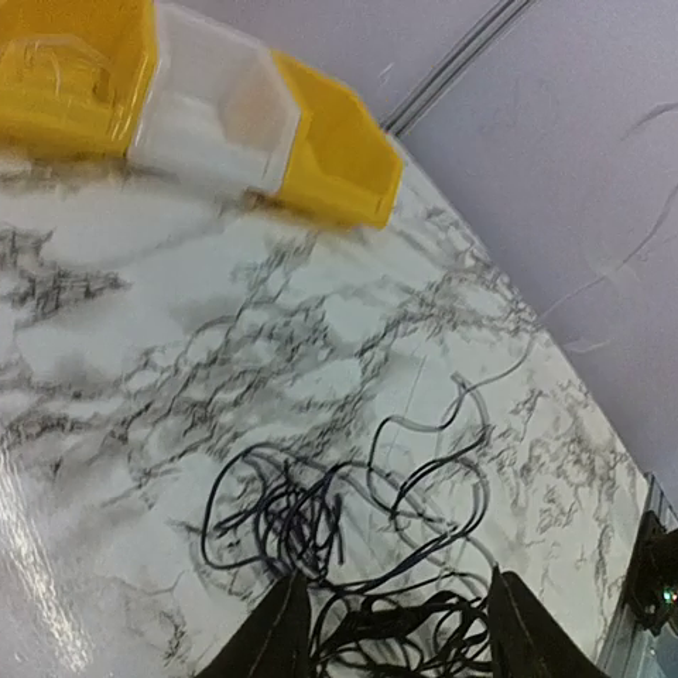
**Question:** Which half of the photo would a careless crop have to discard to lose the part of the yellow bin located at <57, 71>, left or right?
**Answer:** left

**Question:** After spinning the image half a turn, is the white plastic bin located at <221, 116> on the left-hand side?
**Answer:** no

